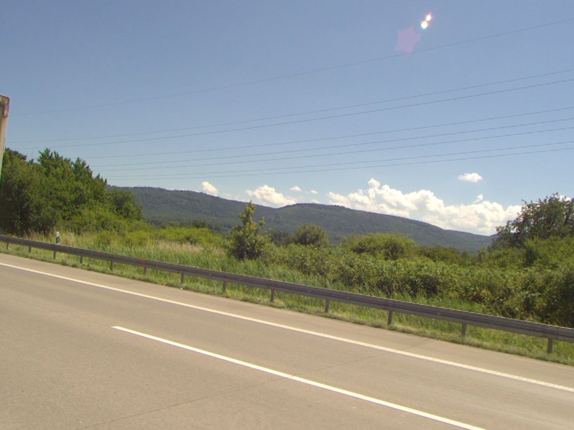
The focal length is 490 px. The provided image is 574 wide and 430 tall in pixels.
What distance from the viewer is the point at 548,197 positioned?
5934 centimetres

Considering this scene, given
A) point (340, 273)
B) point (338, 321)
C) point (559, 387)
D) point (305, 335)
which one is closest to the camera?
point (559, 387)

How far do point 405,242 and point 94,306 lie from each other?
26.1m

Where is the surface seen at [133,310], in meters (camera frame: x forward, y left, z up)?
(10.35, 3.23, -1.96)

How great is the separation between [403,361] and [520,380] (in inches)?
76.2

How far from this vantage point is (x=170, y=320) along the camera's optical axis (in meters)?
9.63

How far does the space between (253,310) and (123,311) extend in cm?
419

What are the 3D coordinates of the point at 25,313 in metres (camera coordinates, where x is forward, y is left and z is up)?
(8.45, 4.49, -1.63)

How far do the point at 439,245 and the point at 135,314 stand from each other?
49.1 m

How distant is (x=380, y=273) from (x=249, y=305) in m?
9.73

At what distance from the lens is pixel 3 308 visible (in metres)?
8.57

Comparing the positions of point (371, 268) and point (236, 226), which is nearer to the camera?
point (371, 268)

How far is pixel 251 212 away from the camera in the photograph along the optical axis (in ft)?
87.9

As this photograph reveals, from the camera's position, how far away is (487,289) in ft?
63.9

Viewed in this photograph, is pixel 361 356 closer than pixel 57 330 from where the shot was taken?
No

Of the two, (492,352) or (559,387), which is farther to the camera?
(492,352)

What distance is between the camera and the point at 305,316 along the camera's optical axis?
44.1 feet

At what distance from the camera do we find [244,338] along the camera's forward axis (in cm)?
851

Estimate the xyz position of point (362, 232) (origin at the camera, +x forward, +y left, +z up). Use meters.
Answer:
(34.91, -5.40, -1.22)

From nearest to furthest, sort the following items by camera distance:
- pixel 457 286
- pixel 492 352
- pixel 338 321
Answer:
pixel 492 352 < pixel 338 321 < pixel 457 286

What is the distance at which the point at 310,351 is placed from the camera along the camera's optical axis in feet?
26.8

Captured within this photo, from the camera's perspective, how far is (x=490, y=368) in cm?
870

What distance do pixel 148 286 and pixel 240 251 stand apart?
1048cm
